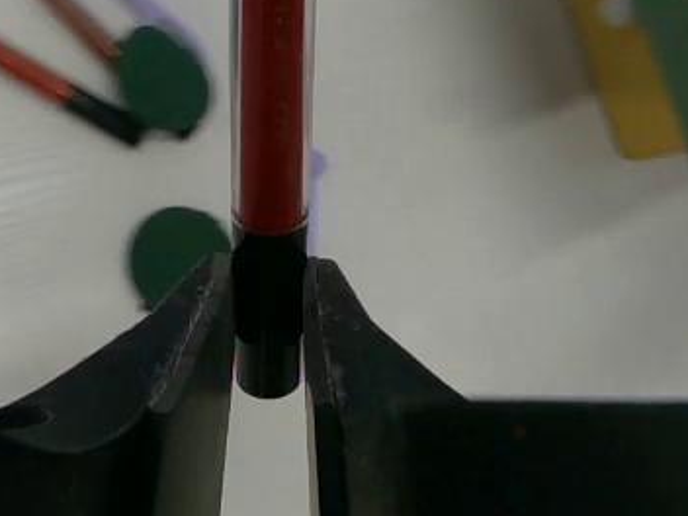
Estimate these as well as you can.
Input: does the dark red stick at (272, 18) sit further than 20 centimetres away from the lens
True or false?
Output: False.
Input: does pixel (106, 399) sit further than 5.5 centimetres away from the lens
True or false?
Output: True.
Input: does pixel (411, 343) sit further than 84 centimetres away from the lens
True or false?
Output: False.
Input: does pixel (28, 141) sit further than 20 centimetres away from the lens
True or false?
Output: True.
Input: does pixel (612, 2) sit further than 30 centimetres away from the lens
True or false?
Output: True.
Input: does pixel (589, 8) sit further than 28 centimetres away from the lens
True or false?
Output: True.
